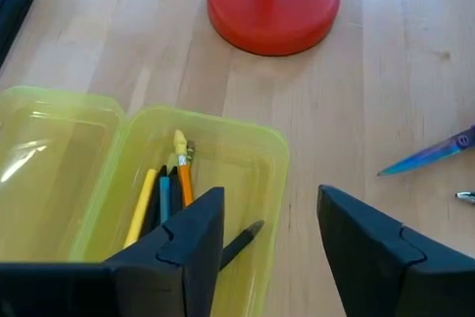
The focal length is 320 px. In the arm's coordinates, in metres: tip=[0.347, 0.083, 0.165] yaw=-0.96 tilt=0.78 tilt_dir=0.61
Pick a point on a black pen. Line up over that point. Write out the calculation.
Black pen: at (245, 238)
Where the gripper would land: (255, 257)
Gap right in the image ~ -0.009 m
Gap up in the image ~ 0.014 m
Image right, in the arm's axes = (cos(yaw), sin(yaw)) = (cos(-0.96), sin(-0.96)) = (0.574, -0.819)
Image up, in the arm's axes = (-sin(yaw), cos(yaw)) = (0.819, 0.574)
Move = gap right * image right + gap up * image up = -0.009 * (0.574, -0.819) + 0.014 * (0.819, 0.574) = (0.006, 0.015) m
New position = tip + move = (0.347, 0.083) + (0.006, 0.015) = (0.353, 0.098) m
Distance to move = sqrt(0.006**2 + 0.015**2) = 0.016 m
Lined up before moving (within 0.02 m)? 0.016 < 0.02, so yes
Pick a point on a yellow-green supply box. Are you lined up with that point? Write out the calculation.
Yellow-green supply box: at (260, 145)
Where the gripper would land: (255, 257)
Gap right in the image ~ 0.006 m
Gap up in the image ~ 0.102 m
Image right, in the arm's axes = (cos(yaw), sin(yaw)) = (cos(-0.96), sin(-0.96)) = (0.574, -0.819)
Image up, in the arm's axes = (-sin(yaw), cos(yaw)) = (0.819, 0.574)
Move = gap right * image right + gap up * image up = 0.006 * (0.574, -0.819) + 0.102 * (0.819, 0.574) = (0.087, 0.054) m
New position = tip + move = (0.347, 0.083) + (0.087, 0.054) = (0.434, 0.137) m
Distance to move = sqrt(0.087**2 + 0.054**2) = 0.102 m
Lined up (within 0.02 m)? 0.102 >= 0.02, so no
